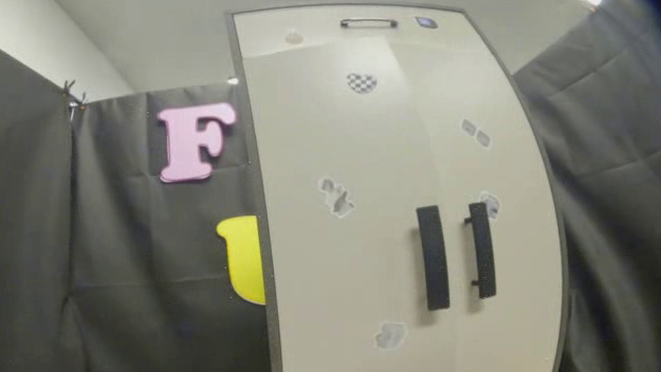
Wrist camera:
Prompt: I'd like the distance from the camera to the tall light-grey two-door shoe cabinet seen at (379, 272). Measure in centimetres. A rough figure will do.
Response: 53

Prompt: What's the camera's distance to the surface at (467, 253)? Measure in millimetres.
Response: 548

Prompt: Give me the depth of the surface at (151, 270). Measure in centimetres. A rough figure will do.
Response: 101

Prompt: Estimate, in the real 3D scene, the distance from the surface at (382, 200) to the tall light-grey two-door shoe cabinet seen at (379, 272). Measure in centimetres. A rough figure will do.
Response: 13

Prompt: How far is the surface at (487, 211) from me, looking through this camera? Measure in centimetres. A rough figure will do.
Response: 55

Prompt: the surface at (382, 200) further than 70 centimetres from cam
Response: No

